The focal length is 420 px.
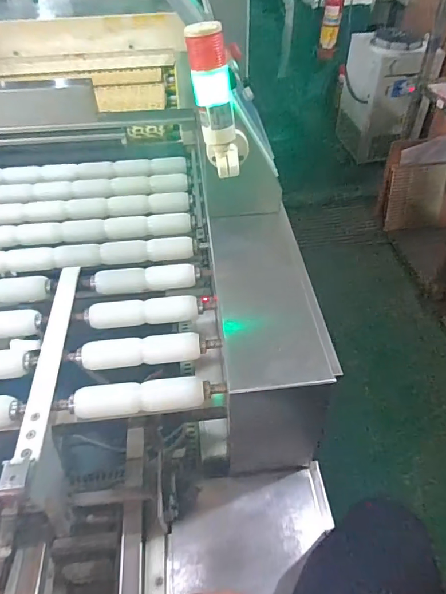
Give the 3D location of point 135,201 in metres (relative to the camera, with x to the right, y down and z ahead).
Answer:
(-0.190, -0.211, 0.916)

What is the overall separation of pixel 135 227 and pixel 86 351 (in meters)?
0.317

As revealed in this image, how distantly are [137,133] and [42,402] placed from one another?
0.789 m

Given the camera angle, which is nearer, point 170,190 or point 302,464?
point 302,464

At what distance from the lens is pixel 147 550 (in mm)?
652

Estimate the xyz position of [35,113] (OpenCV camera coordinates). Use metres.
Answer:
(-0.490, -0.481, 1.089)

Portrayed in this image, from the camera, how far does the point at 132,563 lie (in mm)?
636

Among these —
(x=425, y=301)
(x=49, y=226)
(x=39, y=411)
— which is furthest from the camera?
(x=425, y=301)

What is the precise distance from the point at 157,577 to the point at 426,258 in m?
1.857

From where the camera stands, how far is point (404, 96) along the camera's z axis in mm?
2111

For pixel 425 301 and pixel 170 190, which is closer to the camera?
pixel 170 190

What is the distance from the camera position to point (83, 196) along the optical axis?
0.957m

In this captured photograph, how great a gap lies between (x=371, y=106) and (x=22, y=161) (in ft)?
6.194

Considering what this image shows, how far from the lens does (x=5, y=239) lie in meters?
0.873

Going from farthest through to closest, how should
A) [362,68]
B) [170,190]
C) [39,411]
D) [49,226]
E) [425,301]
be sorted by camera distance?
[362,68] > [425,301] > [170,190] > [49,226] > [39,411]

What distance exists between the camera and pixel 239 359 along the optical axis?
56.8 centimetres

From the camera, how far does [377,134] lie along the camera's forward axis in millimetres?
2297

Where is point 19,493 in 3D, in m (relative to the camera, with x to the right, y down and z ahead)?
(-0.239, 0.230, 0.511)

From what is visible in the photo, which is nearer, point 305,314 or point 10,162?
point 305,314

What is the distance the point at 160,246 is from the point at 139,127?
0.506 m

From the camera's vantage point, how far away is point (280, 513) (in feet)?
2.233

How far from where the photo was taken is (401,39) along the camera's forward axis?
2102 mm

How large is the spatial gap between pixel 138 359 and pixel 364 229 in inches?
74.40
